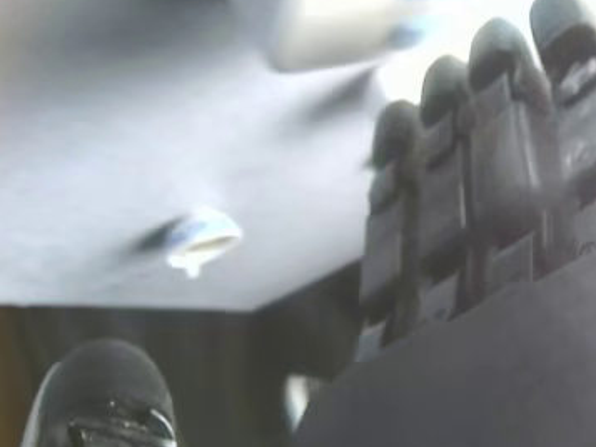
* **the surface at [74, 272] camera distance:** 13.7 inches
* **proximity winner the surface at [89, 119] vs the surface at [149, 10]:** the surface at [149, 10]
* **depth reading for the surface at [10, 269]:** 12.2 inches
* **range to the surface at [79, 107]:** 8.0 inches
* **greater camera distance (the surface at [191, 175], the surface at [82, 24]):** the surface at [191, 175]
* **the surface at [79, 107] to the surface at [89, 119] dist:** 0.4 inches
